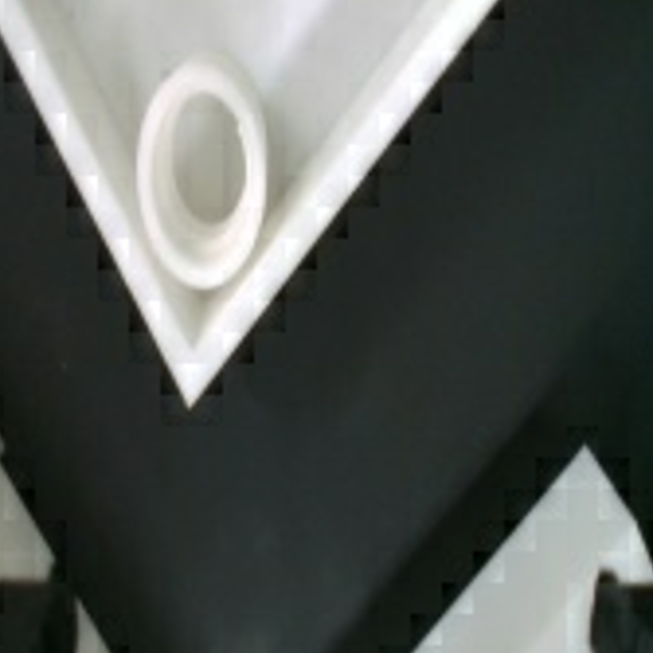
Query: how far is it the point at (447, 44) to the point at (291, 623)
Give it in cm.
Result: 12.0
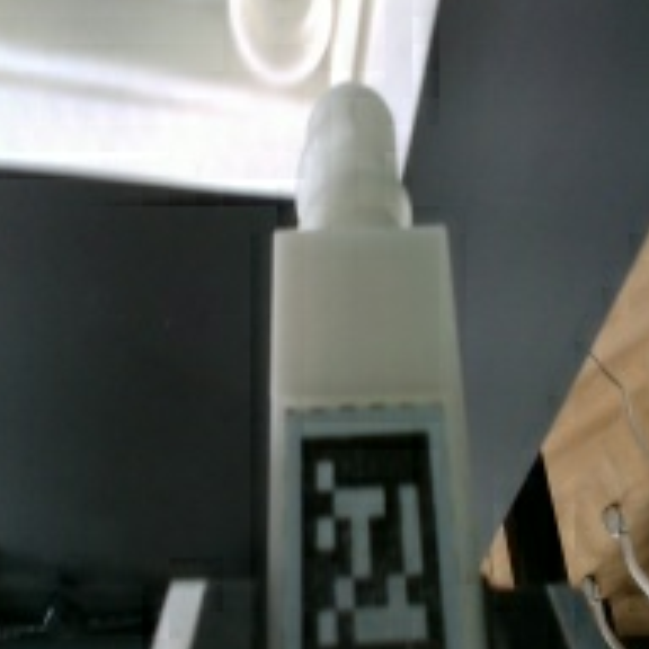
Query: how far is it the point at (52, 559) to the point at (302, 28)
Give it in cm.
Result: 31.0
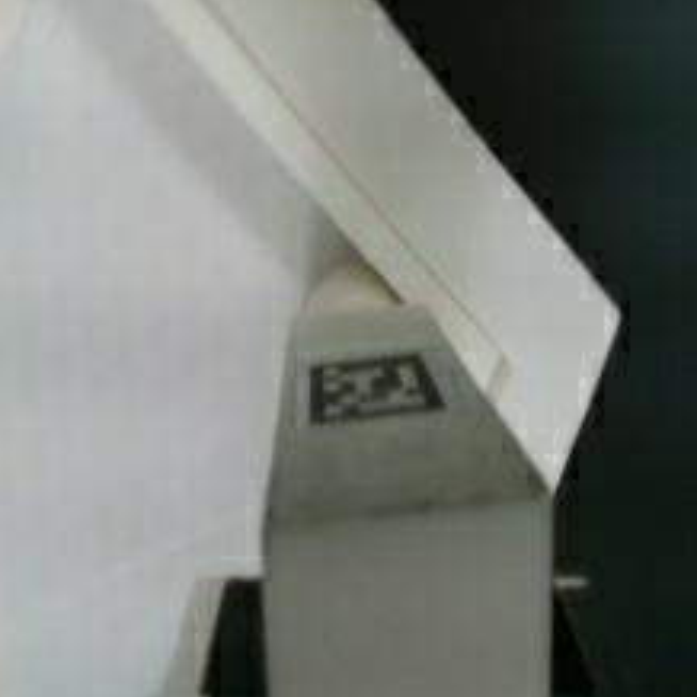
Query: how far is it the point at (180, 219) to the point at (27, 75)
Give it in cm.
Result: 4.2
